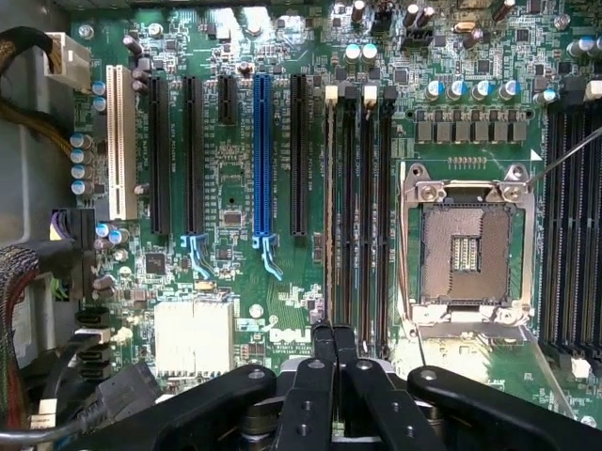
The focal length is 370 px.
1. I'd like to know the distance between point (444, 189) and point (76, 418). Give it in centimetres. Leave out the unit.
21.3
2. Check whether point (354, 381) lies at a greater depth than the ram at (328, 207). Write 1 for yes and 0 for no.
0
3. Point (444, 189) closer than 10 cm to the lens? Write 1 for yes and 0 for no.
0
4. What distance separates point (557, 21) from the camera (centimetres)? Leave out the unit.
20.2
